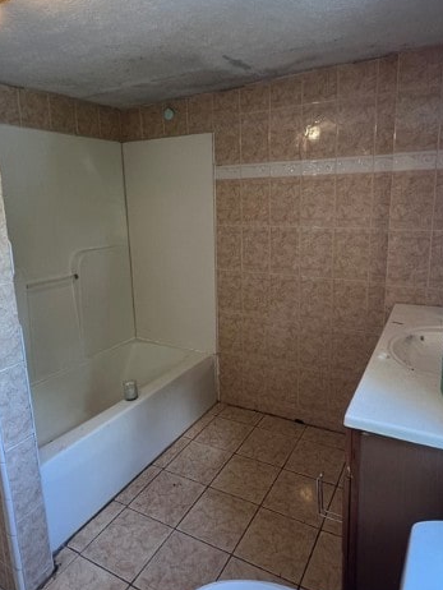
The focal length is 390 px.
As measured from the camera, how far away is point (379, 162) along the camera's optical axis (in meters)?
1.98

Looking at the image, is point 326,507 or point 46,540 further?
point 326,507

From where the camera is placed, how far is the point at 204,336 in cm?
279

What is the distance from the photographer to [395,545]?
110 cm

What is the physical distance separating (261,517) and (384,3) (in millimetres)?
2157

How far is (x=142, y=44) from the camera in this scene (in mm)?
1583

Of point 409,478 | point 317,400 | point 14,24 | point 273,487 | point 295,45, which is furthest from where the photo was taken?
point 317,400

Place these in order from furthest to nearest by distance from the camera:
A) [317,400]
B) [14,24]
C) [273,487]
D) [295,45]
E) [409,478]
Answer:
[317,400], [273,487], [295,45], [14,24], [409,478]

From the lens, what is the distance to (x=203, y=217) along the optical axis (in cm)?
258

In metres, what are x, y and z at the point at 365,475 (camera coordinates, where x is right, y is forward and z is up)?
(0.40, 1.10, -0.50)

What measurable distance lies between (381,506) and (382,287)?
128cm

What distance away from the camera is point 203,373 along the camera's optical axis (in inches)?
105

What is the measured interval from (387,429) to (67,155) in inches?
91.8

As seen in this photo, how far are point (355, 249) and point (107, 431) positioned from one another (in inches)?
63.3

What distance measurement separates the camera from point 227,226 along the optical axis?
2508 mm

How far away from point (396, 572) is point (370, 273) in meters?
1.39

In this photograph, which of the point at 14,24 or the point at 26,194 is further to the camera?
the point at 26,194

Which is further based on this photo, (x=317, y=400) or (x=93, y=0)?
(x=317, y=400)

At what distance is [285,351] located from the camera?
2504 mm

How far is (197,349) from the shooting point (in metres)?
2.84

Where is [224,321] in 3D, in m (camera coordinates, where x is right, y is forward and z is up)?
(0.02, 2.68, -0.17)

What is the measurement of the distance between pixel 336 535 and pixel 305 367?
927mm

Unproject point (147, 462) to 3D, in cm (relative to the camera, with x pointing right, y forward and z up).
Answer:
(-41, 223, -93)
